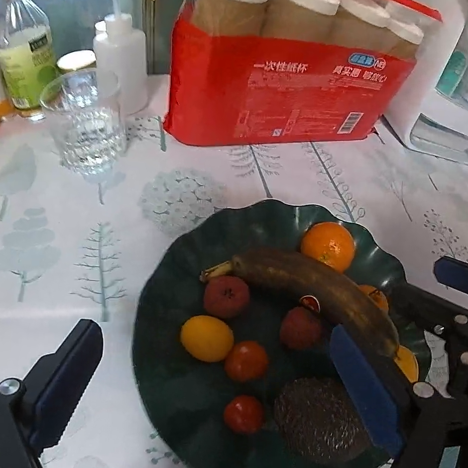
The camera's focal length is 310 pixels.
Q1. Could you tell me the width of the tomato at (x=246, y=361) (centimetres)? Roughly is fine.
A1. 3 centimetres

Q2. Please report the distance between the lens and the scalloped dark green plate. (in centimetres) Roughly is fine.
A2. 19 centimetres

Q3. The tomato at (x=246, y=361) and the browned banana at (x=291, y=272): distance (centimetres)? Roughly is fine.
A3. 7 centimetres

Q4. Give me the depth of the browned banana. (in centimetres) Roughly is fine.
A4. 22 centimetres

